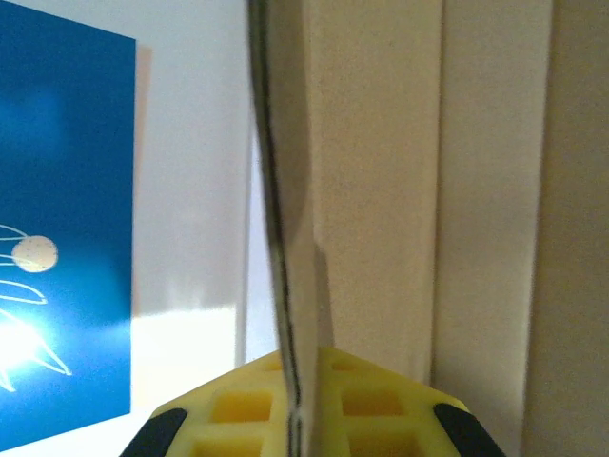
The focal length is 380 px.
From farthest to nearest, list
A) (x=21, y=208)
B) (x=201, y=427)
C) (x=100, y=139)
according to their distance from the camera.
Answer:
1. (x=100, y=139)
2. (x=21, y=208)
3. (x=201, y=427)

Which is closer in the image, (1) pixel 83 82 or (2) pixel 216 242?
(1) pixel 83 82

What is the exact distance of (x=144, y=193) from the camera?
0.415 meters

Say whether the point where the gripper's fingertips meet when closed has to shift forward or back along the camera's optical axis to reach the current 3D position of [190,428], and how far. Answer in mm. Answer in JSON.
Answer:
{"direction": "back", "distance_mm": 35}

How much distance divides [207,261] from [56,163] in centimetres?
19.2

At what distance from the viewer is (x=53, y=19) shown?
1.152 feet

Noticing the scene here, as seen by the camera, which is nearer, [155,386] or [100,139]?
[100,139]

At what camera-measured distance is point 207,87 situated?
0.448 m

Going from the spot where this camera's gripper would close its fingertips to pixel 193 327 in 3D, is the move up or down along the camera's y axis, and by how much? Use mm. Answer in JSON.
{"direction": "down", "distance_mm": 90}

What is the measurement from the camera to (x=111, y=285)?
0.403m

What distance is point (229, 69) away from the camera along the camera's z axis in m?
0.463

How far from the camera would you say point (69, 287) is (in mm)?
379

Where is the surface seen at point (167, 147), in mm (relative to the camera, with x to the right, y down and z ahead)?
(-157, -92, 426)

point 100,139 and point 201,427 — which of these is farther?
point 100,139

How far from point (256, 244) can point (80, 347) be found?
0.216 meters

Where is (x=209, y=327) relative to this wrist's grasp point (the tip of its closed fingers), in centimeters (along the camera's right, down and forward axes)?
(-12.3, 9.2, 38.4)

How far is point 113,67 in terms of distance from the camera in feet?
1.264

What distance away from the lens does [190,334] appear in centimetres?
46.3

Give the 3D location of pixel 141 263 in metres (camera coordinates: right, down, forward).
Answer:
(-0.184, 0.040, 0.420)

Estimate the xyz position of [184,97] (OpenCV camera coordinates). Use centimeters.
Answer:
(-14.0, -15.1, 43.2)

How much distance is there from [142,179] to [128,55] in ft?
0.428

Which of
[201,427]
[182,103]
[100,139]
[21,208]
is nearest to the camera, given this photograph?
[201,427]

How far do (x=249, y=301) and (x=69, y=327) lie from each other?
193 mm

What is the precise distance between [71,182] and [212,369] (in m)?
0.280

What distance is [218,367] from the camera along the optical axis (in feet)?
1.603

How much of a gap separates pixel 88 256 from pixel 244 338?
8.33 inches

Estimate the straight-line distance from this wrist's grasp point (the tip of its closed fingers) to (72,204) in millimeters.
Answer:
371
